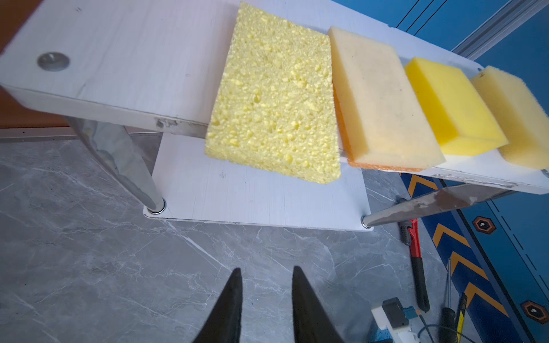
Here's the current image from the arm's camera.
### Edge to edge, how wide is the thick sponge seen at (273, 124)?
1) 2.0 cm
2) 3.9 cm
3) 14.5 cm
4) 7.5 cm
4) 7.5 cm

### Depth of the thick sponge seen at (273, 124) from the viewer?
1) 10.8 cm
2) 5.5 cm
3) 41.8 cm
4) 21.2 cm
1) 10.8 cm

